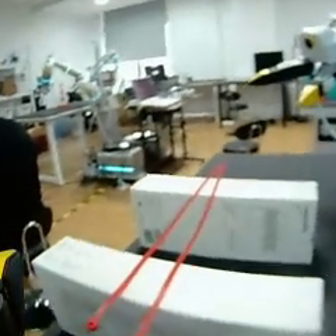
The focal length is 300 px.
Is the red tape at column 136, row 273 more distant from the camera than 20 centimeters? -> yes
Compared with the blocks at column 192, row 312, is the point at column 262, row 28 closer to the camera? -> no
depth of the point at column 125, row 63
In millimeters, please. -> 5916 millimeters
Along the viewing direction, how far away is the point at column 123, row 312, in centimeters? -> 23.9 centimeters
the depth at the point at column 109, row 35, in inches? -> 229.4 inches
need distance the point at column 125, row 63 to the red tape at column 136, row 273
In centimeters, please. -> 615.2 centimeters
